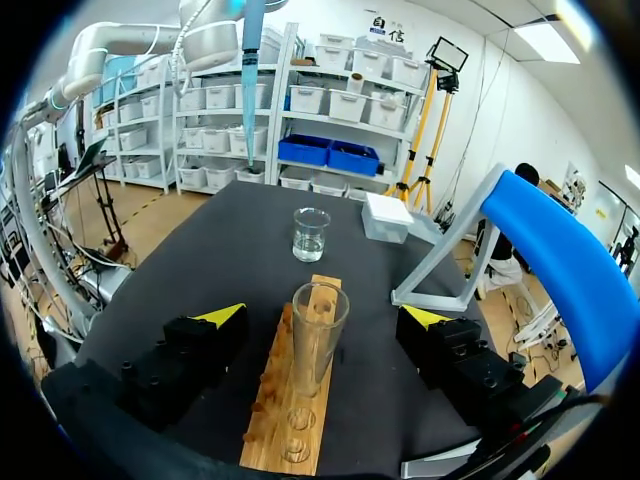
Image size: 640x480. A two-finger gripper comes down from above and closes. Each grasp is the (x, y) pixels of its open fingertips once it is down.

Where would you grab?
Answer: [[287, 228], [333, 235]]

